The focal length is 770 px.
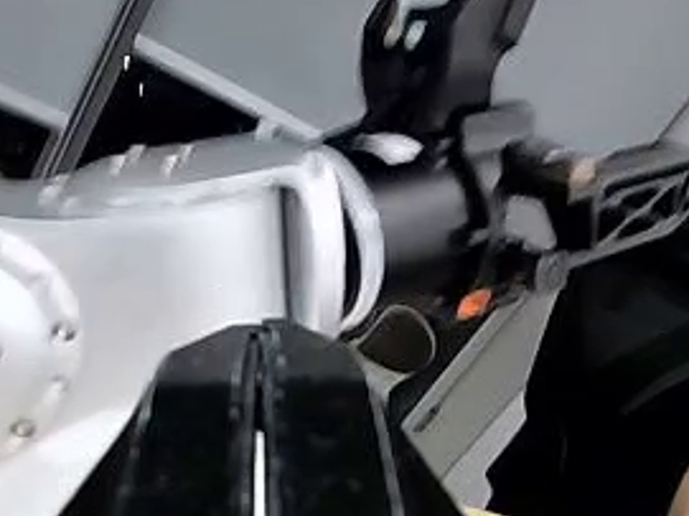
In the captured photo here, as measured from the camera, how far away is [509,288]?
0.277 metres

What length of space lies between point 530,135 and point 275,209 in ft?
0.400

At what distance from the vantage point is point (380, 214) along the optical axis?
0.756ft

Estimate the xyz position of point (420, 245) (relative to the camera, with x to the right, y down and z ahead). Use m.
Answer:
(0.023, -0.004, 0.245)

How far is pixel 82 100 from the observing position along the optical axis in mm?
1366

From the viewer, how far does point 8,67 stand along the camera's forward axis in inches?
51.42

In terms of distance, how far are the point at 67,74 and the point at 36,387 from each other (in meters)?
1.290

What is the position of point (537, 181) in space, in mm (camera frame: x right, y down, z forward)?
(65, -25, 272)

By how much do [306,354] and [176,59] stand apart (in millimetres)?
1383

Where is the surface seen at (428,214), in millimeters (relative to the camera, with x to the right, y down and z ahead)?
(26, -13, 248)

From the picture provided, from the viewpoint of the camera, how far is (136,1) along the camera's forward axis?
1300mm

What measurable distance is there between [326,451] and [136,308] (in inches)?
4.94

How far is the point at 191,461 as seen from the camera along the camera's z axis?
66 mm

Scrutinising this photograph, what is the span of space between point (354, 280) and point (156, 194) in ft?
0.214

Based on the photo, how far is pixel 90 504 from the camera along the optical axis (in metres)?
0.063

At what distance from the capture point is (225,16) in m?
1.366

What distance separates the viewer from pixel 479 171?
26.1 centimetres
